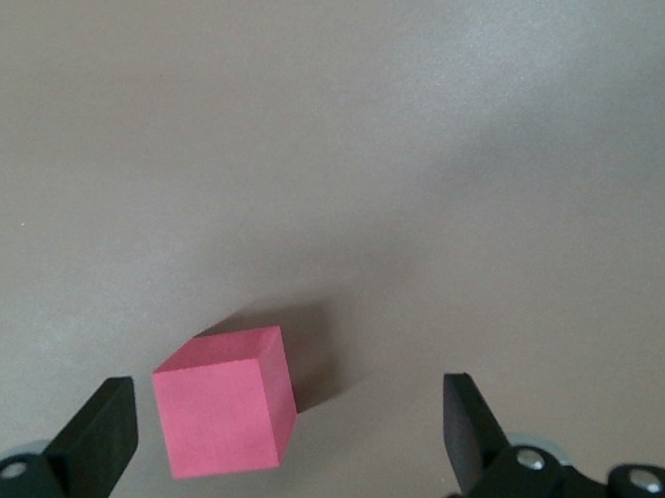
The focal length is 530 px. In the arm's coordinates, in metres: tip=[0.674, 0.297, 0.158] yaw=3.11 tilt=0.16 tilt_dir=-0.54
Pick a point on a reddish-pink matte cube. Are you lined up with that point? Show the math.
Reddish-pink matte cube: pixel (222, 390)
Going straight down, the gripper lands at: (343, 276)
Error right in the image ≈ -0.059 m
Error up in the image ≈ -0.050 m
Image right, in the arm's axes = (cos(yaw), sin(yaw)) = (cos(3.11), sin(3.11)) = (-1.000, 0.032)
Image up, in the arm's axes = (-sin(yaw), cos(yaw)) = (-0.032, -1.000)
Move = error right × image right + error up × image up = -0.059 × (-1.000, 0.032) + (-0.050) × (-0.032, -1.000) = (0.061, 0.048) m
Target = tip + move = (0.674, 0.297) + (0.061, 0.048) = (0.735, 0.345) m
Length of the move = √(0.061² + 0.048²) = 0.078 m
Lined up (within 0.02 m)? 0.078 ≥ 0.02, so no
